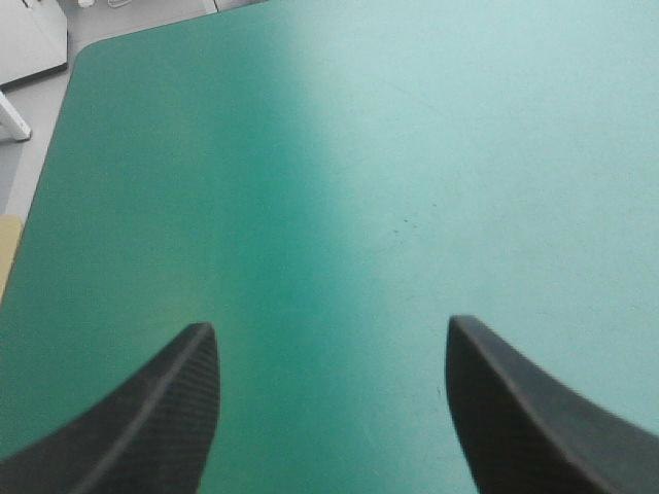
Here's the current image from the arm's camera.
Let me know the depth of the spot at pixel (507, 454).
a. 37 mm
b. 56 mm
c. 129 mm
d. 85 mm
d
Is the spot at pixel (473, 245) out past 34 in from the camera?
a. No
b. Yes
a
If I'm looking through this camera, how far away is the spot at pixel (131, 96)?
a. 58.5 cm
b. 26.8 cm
a
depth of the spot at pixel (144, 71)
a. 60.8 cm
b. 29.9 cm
a
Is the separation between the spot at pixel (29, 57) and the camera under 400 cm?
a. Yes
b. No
a
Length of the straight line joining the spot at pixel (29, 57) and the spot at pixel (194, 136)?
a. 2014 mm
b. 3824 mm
a
